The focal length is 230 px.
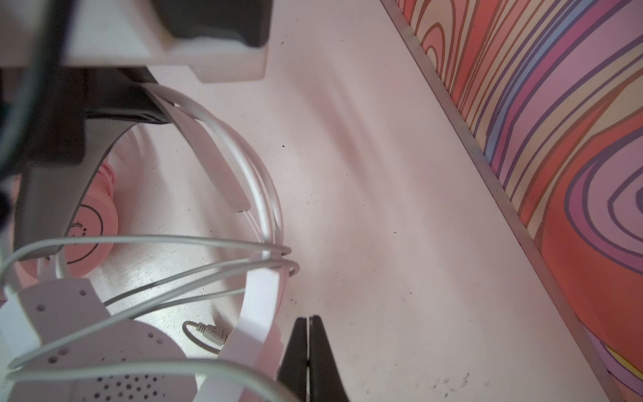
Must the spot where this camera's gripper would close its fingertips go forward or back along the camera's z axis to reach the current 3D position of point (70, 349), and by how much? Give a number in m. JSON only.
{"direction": "forward", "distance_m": 0.047}

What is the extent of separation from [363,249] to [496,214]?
0.631 feet

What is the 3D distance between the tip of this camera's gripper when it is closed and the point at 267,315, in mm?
44

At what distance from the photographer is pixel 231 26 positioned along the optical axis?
0.063 m

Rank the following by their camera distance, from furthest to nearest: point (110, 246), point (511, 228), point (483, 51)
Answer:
point (511, 228), point (483, 51), point (110, 246)

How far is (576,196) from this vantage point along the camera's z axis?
262mm

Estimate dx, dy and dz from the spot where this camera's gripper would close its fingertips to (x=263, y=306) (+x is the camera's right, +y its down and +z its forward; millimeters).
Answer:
(-25, 7, 36)

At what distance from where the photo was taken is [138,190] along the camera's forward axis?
0.273 metres

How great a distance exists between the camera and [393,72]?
323 millimetres

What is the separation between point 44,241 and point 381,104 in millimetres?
353

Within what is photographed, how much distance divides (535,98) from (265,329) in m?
0.360

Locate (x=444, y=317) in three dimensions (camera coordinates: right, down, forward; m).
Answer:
(0.171, 0.138, 0.282)

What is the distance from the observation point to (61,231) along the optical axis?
153mm

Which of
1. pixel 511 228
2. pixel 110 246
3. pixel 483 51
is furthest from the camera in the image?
pixel 511 228

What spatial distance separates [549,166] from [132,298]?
1.689ft

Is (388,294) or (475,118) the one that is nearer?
(388,294)

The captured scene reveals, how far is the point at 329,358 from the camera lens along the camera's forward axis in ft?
0.230

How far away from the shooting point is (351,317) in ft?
0.897

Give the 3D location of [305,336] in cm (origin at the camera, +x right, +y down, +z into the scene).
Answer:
(-0.1, 4.5, 7.9)

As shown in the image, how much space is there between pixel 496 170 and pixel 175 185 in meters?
0.443

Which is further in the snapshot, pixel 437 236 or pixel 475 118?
pixel 475 118

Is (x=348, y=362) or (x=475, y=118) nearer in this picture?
(x=348, y=362)

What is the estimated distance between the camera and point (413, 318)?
279 mm

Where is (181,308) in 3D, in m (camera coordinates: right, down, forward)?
(-0.147, 0.118, 0.260)

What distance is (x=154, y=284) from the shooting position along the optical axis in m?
0.261

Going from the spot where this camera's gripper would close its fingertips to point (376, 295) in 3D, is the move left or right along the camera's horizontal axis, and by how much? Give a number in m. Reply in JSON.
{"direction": "right", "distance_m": 0.085}

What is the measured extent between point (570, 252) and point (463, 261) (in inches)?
5.35
